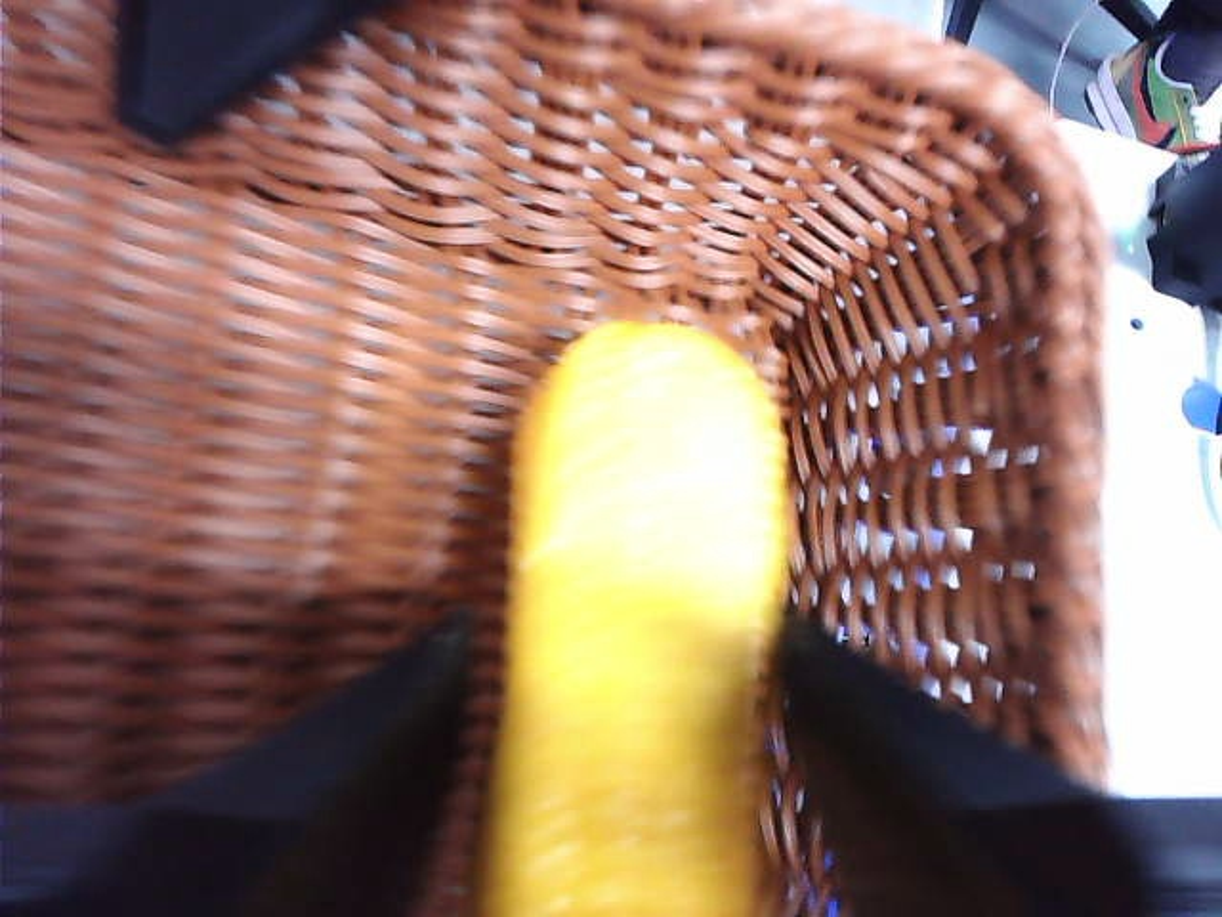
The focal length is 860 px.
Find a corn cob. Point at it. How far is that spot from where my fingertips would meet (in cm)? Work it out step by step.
Where the fingertips would meet: at (624, 635), depth ≈ 13.3 cm
Corn cob: at (638, 593), depth ≈ 11.8 cm
Ahead = object depth − fingertip depth = 11.8 − 13.3 = -1.5 cm
Right of the fingertips ≈ 0.2 cm
Down from the fingertips ≈ -0.9 cm
Total distance = √(ahead² + right² + down²) = √((-1.5)² + 0.2² + (-0.9)²) = 1.8 cm
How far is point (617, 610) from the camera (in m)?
0.117
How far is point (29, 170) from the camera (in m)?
0.153
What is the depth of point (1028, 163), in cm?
14.2
